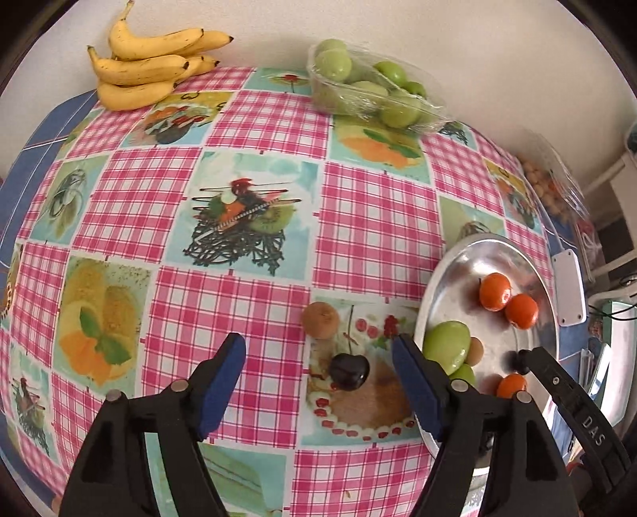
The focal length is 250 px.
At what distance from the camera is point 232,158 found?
205mm

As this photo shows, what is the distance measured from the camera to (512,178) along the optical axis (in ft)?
0.98

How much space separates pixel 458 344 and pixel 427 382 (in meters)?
0.11

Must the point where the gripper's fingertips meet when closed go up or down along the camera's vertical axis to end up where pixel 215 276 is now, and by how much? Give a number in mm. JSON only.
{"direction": "up", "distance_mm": 33}

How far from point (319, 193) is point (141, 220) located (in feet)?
0.54

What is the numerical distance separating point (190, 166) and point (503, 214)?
0.38 m

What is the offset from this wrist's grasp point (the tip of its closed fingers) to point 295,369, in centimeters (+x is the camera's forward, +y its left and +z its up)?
(3.4, 1.6, -3.4)

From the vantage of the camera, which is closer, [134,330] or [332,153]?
[134,330]

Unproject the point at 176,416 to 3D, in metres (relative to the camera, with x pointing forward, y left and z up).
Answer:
(0.054, 0.041, -0.042)

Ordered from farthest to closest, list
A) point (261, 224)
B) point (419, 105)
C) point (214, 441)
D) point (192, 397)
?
point (419, 105) → point (261, 224) → point (214, 441) → point (192, 397)

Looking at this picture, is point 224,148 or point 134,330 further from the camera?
point 224,148

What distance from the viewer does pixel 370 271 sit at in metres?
0.20

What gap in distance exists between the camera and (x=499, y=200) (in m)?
0.26

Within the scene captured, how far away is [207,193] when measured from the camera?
0.19 meters

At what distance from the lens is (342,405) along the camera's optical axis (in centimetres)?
16.2

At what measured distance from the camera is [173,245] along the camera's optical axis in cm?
17.4

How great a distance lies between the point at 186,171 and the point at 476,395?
26.2 centimetres

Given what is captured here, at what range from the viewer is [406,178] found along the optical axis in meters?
0.23

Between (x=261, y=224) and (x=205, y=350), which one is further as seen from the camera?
(x=261, y=224)

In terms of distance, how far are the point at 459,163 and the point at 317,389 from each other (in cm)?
32.0

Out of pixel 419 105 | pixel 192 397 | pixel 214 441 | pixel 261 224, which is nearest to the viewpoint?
pixel 192 397

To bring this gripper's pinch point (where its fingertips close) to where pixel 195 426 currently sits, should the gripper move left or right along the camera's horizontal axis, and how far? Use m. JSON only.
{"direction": "left", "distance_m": 0.035}

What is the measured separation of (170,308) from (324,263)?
0.12m

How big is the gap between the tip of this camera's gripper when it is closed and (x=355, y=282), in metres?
0.07

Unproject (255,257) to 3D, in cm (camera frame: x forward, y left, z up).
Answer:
(18.3, 4.7, 1.2)

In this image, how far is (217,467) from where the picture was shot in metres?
0.13

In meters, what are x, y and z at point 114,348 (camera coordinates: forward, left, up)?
(0.140, 0.164, -0.060)
